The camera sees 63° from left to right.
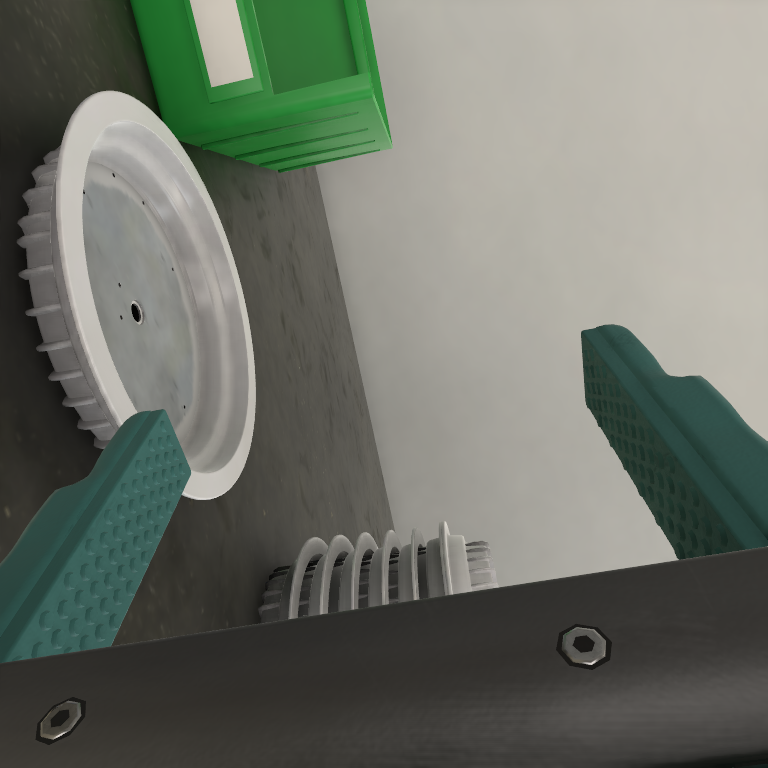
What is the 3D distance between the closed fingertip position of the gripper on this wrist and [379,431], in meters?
0.884

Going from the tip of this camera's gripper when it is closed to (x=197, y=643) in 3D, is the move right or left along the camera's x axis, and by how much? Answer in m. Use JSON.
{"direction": "left", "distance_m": 0.017}

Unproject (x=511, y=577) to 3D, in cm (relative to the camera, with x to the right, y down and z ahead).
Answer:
(22.4, 34.0, 109.2)

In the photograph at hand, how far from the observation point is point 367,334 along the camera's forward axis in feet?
3.253

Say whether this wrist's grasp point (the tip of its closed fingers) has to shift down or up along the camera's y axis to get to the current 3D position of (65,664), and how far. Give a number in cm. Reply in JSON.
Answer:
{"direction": "down", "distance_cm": 2.5}

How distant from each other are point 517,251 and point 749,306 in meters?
0.365

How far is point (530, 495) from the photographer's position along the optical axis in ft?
3.442

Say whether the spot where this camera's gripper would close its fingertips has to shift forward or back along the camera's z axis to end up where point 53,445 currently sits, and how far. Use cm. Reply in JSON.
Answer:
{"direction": "forward", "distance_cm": 5.3}

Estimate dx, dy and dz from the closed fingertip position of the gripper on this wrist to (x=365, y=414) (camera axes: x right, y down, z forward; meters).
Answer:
(-0.026, 0.041, 0.793)

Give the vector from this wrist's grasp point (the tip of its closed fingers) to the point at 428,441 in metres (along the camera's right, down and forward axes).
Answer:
(0.076, 0.090, 0.881)

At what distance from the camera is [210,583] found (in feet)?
1.001

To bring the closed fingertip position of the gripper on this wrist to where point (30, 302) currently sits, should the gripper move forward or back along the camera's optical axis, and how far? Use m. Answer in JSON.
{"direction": "forward", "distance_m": 0.055}

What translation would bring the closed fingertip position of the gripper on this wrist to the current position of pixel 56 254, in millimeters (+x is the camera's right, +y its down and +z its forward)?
(-101, -46, 44)

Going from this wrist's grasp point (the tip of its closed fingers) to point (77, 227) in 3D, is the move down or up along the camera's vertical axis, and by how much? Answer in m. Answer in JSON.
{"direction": "up", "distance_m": 0.054}

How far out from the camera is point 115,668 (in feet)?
0.213

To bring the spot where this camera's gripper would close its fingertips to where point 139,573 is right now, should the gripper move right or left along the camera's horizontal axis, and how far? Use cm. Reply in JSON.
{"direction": "left", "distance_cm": 4.8}

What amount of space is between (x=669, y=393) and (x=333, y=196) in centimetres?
88.5

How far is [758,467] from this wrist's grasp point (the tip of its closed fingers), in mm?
85

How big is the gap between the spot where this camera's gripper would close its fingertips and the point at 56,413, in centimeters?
12.3

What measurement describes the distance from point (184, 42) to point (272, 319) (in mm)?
218
